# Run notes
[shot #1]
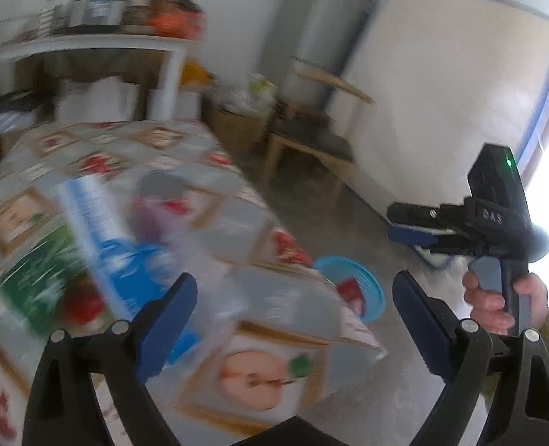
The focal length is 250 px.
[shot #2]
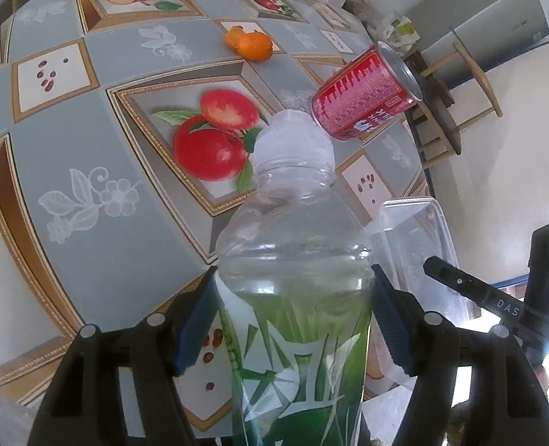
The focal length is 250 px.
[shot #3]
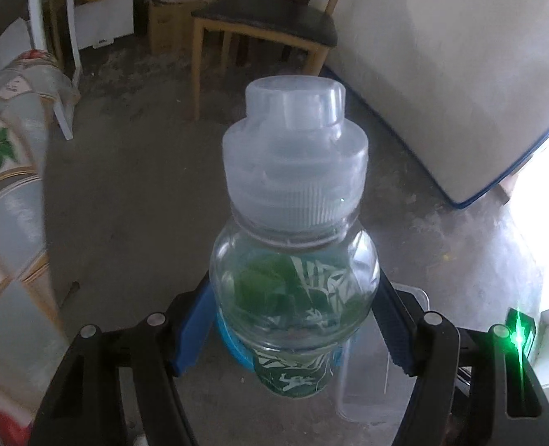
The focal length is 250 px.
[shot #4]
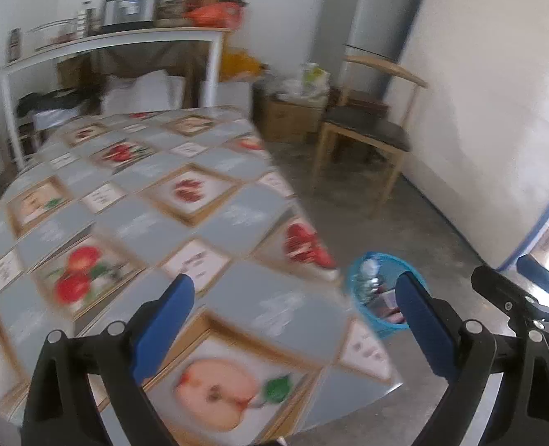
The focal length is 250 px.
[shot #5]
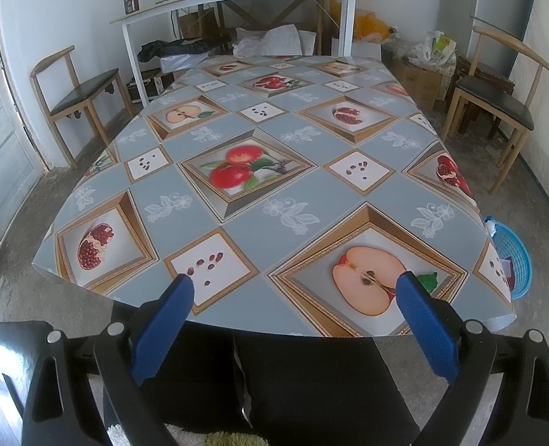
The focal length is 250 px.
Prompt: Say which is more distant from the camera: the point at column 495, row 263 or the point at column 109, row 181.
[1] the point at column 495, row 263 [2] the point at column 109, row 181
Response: 2

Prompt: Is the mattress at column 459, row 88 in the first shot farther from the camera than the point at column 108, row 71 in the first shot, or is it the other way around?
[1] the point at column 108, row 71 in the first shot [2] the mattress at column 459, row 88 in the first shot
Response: 1

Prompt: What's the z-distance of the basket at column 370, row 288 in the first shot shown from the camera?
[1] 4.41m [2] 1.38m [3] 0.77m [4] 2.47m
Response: 3

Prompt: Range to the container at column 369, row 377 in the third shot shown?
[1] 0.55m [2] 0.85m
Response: 1

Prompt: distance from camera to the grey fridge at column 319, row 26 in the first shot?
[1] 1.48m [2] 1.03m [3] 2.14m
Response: 1

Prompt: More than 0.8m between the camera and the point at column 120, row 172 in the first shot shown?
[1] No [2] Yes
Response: 1

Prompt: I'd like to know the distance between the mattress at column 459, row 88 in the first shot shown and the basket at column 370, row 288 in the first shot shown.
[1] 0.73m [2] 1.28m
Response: 2

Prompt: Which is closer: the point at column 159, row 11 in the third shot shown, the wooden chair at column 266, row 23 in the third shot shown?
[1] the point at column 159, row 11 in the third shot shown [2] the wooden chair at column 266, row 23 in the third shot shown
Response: 2

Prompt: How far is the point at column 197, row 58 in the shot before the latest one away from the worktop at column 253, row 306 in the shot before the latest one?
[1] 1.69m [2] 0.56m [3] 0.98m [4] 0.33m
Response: 1

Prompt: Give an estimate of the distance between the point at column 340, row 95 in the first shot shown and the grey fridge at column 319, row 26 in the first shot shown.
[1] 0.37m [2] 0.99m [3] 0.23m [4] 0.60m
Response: 4

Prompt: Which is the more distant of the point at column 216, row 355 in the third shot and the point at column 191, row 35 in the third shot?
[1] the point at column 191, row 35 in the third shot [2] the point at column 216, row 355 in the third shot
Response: 1

